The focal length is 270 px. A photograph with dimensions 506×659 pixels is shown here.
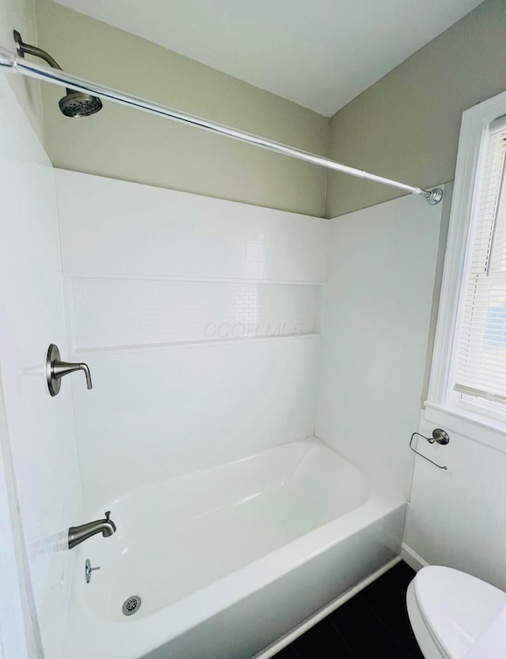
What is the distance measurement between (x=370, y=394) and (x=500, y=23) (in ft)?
5.54

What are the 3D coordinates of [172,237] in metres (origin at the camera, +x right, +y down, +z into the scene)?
(-0.42, -0.49, 1.41)

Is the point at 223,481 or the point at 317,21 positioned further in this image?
the point at 223,481

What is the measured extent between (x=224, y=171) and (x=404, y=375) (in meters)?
1.52

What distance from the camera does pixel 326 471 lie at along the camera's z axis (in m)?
1.83

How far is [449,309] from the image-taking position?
3.98ft

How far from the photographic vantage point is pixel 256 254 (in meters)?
1.65

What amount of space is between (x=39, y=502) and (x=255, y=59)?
2.03m

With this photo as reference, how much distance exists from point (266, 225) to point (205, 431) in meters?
1.34

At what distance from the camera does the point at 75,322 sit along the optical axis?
129 cm

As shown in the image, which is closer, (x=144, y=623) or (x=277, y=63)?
(x=144, y=623)

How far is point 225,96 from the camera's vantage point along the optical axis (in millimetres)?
1500

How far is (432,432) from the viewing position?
1.31 meters

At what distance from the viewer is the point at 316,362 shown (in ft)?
6.52

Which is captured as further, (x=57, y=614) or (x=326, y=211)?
(x=326, y=211)

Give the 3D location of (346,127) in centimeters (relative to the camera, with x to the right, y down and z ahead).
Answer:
(59, -128, 170)

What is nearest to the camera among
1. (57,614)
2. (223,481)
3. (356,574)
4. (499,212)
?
(57,614)

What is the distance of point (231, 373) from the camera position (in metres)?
1.69

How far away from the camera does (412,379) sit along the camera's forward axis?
4.58 ft

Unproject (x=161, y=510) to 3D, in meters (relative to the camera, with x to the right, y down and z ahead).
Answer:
(-0.53, 1.04, 1.54)

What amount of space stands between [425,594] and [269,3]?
2326mm

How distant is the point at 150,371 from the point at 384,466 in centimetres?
144

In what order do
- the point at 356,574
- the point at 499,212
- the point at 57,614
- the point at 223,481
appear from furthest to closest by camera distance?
1. the point at 223,481
2. the point at 356,574
3. the point at 499,212
4. the point at 57,614
